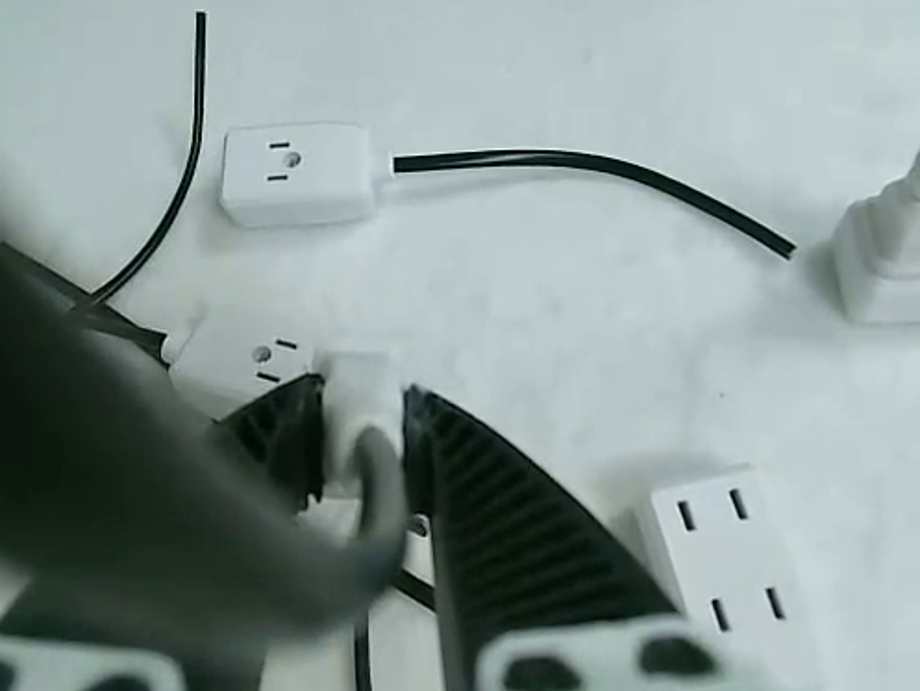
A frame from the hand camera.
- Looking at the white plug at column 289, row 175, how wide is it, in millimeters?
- 32 mm
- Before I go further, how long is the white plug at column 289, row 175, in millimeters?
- 55 mm
